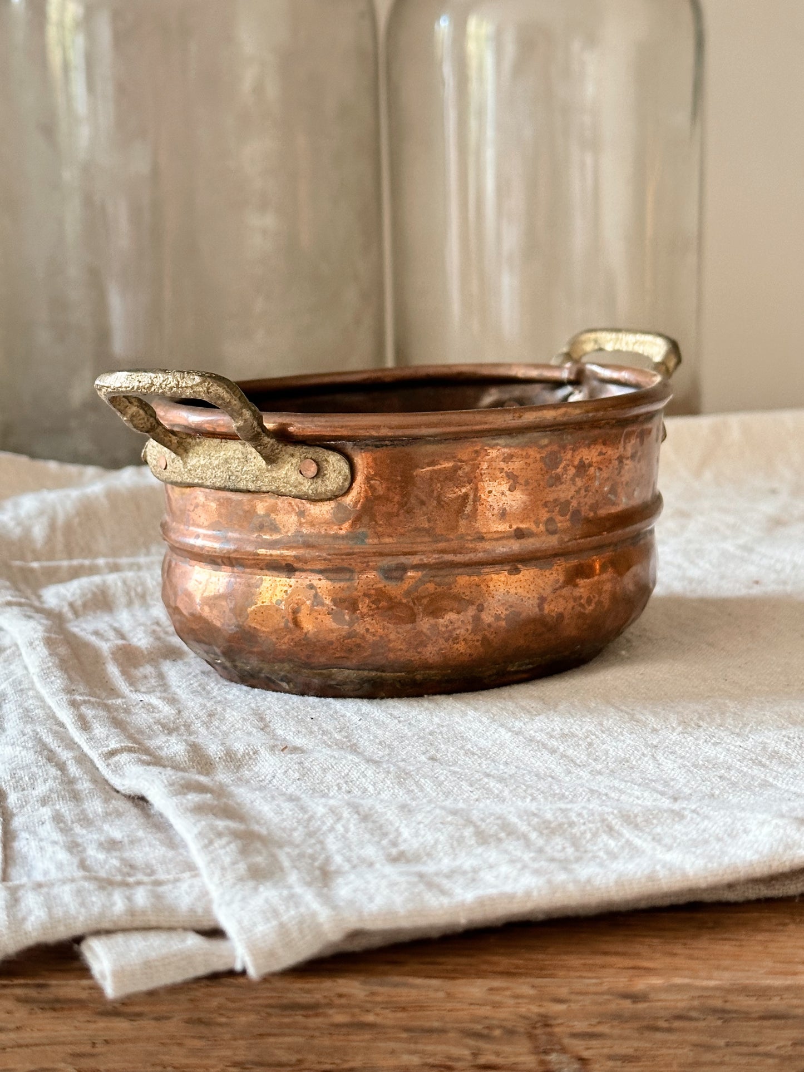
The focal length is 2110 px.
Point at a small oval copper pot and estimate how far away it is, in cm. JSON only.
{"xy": [405, 515], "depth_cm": 58.7}
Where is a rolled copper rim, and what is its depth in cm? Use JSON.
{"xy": [437, 420], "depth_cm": 57.8}
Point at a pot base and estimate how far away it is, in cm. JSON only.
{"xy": [387, 680], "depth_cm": 60.4}
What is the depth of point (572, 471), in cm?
60.0
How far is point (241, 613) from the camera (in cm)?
60.3
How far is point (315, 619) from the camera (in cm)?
59.4
